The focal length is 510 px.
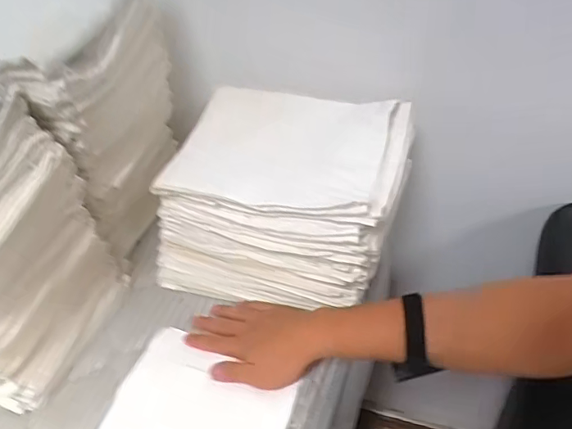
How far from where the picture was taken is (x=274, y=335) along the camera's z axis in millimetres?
572

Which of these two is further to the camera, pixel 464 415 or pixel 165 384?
pixel 464 415

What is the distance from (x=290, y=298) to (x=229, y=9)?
1.905ft

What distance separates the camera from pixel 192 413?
57.6 cm

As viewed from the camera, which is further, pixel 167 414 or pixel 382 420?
pixel 382 420

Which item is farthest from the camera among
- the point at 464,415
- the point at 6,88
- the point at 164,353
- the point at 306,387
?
the point at 464,415

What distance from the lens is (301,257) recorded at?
58.9 cm

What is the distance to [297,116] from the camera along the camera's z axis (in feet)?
2.055

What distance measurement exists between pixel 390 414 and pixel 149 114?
3.069 feet

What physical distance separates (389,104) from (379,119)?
0.022 m

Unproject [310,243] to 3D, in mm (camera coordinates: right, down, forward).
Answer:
(27, 32, 568)

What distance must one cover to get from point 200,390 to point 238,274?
14.6 cm

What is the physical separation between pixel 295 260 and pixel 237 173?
131 millimetres

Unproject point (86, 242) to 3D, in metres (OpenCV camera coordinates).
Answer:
(-0.240, 0.034, 0.612)

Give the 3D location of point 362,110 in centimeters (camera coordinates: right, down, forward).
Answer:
(9.5, -12.9, 63.0)

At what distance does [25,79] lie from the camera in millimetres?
511

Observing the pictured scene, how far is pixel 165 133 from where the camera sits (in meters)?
0.784

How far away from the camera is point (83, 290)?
2.037 feet

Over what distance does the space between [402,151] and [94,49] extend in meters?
0.364

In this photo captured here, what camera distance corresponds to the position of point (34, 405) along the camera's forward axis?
582 mm

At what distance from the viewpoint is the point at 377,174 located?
568mm

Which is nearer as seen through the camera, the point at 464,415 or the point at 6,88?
the point at 6,88

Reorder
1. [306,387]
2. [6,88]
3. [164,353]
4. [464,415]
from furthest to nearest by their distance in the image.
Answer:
[464,415], [164,353], [306,387], [6,88]
